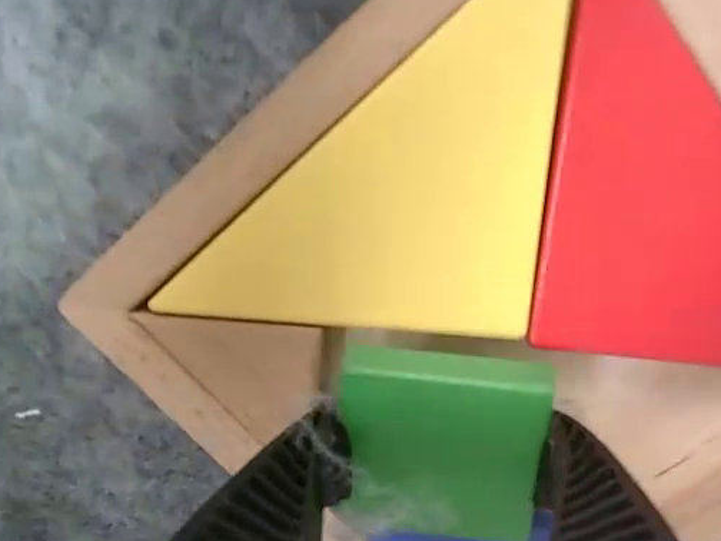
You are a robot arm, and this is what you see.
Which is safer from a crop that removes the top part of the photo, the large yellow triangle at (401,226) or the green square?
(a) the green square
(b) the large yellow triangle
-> (a)
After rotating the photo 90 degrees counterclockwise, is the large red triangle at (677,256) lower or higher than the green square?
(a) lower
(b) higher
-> (b)
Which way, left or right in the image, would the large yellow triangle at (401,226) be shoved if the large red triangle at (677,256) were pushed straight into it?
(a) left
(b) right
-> (a)
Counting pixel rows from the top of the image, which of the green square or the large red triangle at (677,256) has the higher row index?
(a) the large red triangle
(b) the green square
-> (b)
